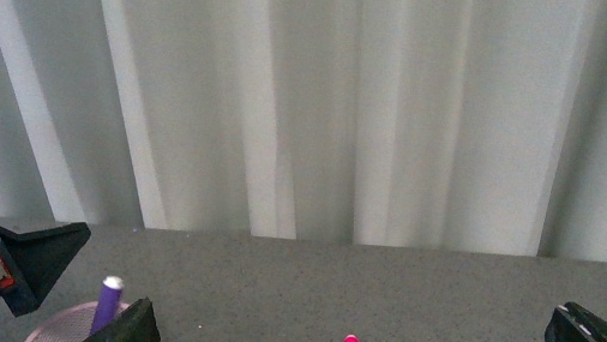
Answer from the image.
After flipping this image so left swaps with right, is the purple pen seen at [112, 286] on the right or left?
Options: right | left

right

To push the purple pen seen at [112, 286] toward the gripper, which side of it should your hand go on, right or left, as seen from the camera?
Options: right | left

left

